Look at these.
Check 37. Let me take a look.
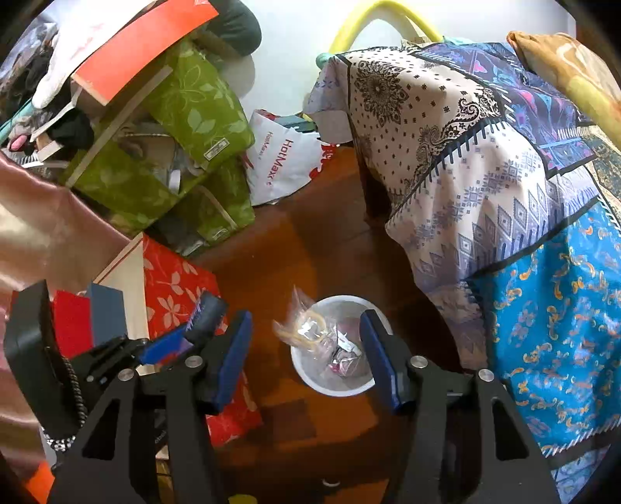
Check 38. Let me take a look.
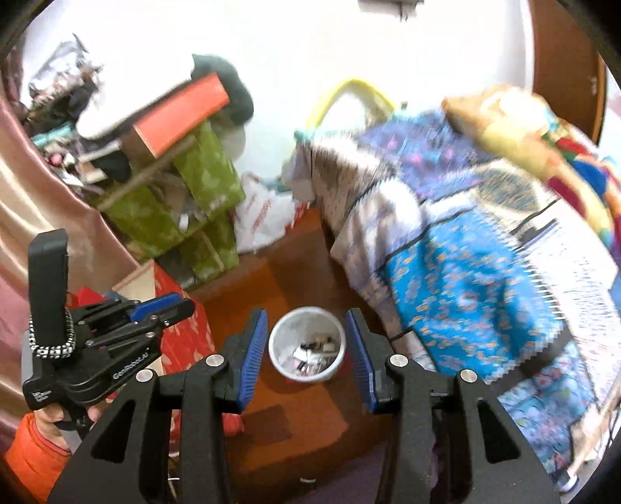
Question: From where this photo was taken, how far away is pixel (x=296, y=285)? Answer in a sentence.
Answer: From the viewpoint of this photo, pixel (x=296, y=285) is 0.881 metres away.

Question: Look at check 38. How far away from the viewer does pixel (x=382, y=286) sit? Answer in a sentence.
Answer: The estimated depth of pixel (x=382, y=286) from the camera is 0.390 metres.

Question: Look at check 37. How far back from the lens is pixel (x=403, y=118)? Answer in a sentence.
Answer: In camera coordinates, pixel (x=403, y=118) has a depth of 0.225 metres.

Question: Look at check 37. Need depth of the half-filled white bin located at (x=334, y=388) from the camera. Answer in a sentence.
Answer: Along the camera's viewing axis, the half-filled white bin located at (x=334, y=388) is 0.391 metres out.

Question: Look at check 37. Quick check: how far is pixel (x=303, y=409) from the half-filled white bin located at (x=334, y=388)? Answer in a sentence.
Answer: In the real scene, pixel (x=303, y=409) and the half-filled white bin located at (x=334, y=388) are separated by 0.222 metres, point to point.

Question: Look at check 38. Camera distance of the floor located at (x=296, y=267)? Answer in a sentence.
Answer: Seen from the camera, the floor located at (x=296, y=267) lies at a depth of 0.931 metres.

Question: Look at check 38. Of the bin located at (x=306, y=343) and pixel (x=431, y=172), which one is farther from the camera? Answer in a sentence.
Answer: Given pixel (x=431, y=172) and the bin located at (x=306, y=343), the farther one from the lens is the bin located at (x=306, y=343).

